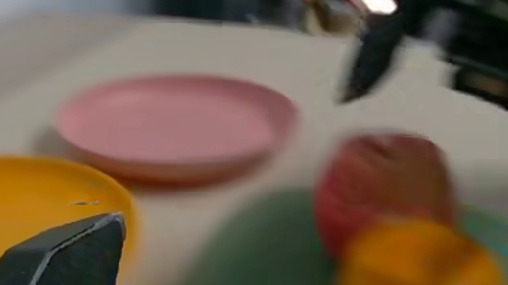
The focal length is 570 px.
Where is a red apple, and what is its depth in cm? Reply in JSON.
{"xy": [385, 175], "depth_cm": 27.3}
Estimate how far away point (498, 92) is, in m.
0.259
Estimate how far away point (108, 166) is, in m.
0.376
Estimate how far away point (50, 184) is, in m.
0.357
